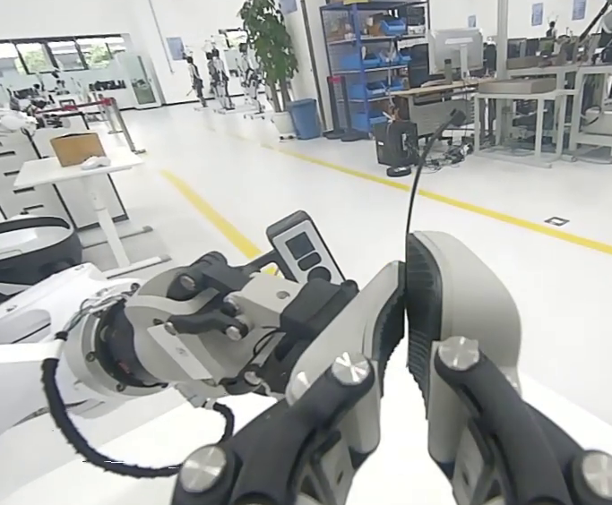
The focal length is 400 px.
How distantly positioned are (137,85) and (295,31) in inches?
119.14

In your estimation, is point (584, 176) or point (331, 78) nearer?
point (584, 176)

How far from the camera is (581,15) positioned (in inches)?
184.69

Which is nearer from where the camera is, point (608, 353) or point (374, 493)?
point (374, 493)

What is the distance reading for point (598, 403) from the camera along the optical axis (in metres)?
1.131

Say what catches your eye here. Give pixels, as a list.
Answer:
- black zip tie (413, 192)

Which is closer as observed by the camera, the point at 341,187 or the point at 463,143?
the point at 341,187

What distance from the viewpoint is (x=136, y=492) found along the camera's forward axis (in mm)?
489

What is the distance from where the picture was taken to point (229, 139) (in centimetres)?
686.0

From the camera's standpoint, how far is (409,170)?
3.871m

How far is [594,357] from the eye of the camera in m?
1.298

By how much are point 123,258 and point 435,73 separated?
3325 mm

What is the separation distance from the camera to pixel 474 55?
156.89 inches

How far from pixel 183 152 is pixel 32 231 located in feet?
11.865

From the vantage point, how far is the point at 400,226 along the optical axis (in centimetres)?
277.4

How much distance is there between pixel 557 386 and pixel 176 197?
388.0 centimetres

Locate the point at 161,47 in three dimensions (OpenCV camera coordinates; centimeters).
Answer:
(-221.1, -336.2, 739.9)

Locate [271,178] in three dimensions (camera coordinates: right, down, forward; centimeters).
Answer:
(-29.3, -77.9, 445.4)
